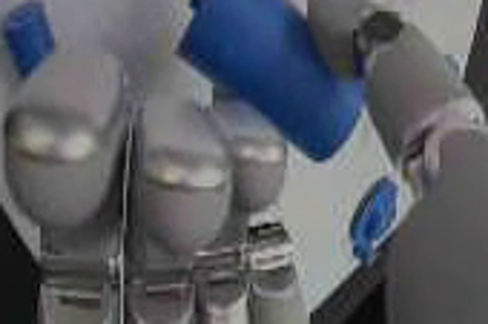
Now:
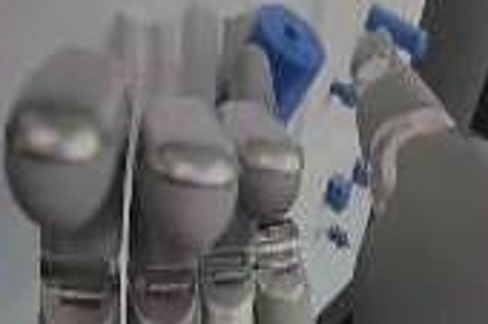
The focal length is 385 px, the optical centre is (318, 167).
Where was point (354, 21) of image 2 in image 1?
out of view
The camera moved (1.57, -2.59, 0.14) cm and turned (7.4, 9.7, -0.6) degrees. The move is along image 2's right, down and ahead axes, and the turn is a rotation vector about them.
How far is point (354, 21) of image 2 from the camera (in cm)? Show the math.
In image 1: out of view, so can't triangulate
Estimated depth ≈ 24.7 cm
